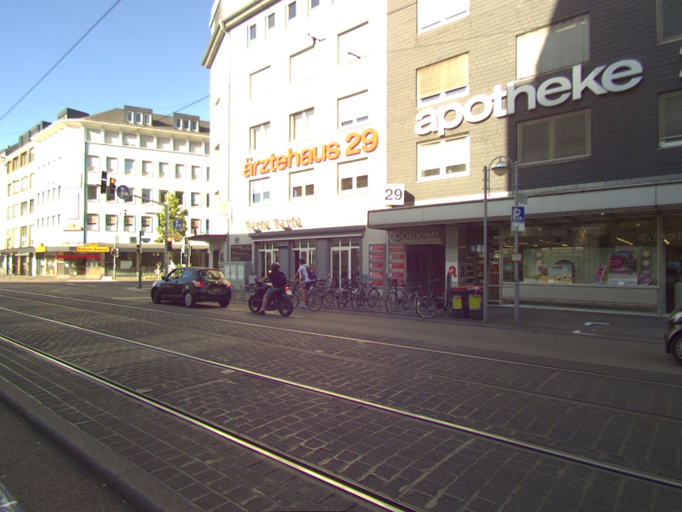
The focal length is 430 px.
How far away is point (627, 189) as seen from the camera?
40.3 ft

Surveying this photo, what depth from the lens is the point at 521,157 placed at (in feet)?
51.1

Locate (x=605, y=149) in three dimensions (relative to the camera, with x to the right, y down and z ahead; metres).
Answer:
(8.26, -3.23, 13.94)

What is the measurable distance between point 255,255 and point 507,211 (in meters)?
14.5

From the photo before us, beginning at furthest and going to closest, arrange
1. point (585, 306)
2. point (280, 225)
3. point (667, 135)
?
point (280, 225)
point (585, 306)
point (667, 135)

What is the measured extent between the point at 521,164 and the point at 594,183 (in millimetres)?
2364

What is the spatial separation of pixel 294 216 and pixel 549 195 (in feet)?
41.0

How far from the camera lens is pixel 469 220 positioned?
14971 millimetres

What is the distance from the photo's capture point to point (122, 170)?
149ft

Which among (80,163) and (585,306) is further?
(80,163)

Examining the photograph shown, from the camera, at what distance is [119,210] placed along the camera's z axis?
4532 centimetres

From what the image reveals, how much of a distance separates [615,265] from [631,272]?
1.51ft

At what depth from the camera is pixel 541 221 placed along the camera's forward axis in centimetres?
1512

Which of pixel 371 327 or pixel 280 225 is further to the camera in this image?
pixel 280 225

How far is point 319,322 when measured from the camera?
473 inches

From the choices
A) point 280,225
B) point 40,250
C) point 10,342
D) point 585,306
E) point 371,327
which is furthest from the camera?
point 40,250

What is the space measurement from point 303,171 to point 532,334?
14.7 m

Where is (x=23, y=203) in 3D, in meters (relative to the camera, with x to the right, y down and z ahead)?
(-41.61, -6.71, 52.93)

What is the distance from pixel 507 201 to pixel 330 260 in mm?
9208

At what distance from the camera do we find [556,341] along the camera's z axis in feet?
30.5

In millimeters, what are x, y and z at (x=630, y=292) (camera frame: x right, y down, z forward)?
(8743, 1074, 13532)

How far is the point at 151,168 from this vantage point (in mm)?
47034

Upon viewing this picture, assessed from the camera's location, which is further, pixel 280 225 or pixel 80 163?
pixel 80 163
